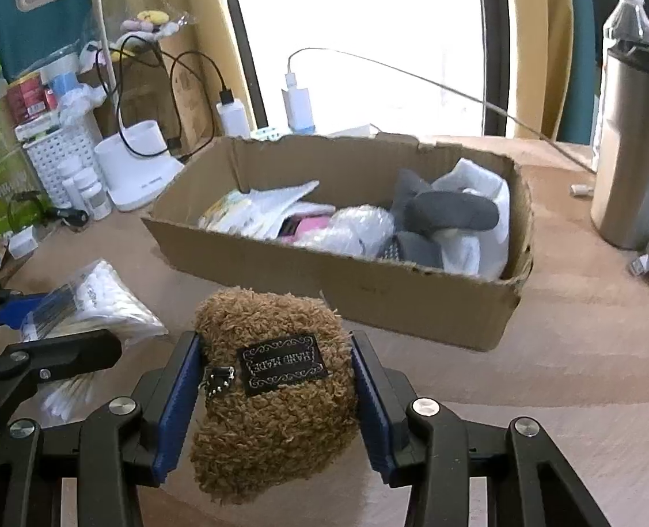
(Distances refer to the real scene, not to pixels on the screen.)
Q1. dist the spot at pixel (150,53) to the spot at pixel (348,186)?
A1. 0.310m

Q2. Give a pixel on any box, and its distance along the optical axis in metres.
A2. (336,283), 0.199m

